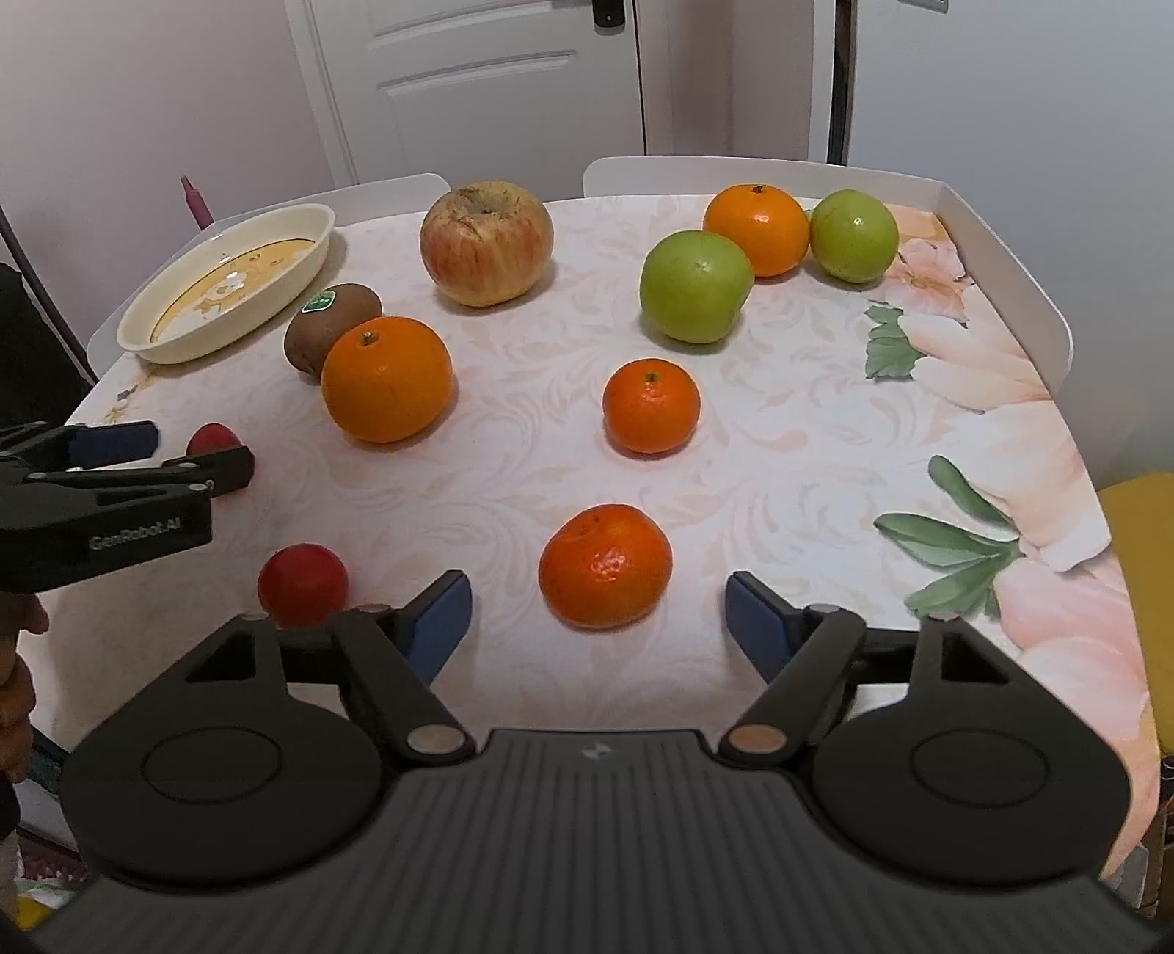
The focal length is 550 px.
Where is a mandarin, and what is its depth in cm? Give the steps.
Location: (604, 566)
Endpoints: (542, 595), (668, 541)
Size in pixels = sqrt((668 - 542)**2 + (595 - 541)**2) = 137 px
Real size ~ 4.0 cm
Distance from the camera = focal length * real size / size in pixels = 550 * 4.0 / 137 = 16.1 cm
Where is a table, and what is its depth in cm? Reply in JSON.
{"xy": [807, 455], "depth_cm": 20.3}
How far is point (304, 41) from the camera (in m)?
0.902
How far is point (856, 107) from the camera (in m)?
0.339
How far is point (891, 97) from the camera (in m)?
0.324
